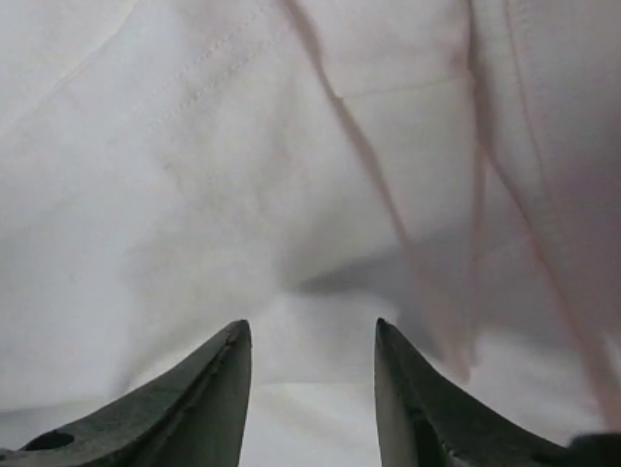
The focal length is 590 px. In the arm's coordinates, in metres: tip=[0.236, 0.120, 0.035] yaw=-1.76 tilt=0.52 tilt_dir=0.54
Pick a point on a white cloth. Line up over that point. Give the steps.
White cloth: pixel (138, 130)
Spot straight below the gripper: (344, 290)
Error right in the image ≈ -0.057 m
Error up in the image ≈ 0.044 m
Image right, in the arm's axes = (cos(yaw), sin(yaw)) = (cos(-1.76), sin(-1.76)) = (-0.188, -0.982)
Image up, in the arm's axes = (-sin(yaw), cos(yaw)) = (0.982, -0.188)
Move = error right × image right + error up × image up = -0.057 × (-0.188, -0.982) + 0.044 × (0.982, -0.188) = (0.054, 0.048) m
New position = tip + move = (0.236, 0.120) + (0.054, 0.048) = (0.290, 0.168) m
Distance to move = √(0.054² + 0.048²) = 0.072 m
Already lined up (within 0.02 m)? 0.072 ≥ 0.02, so no
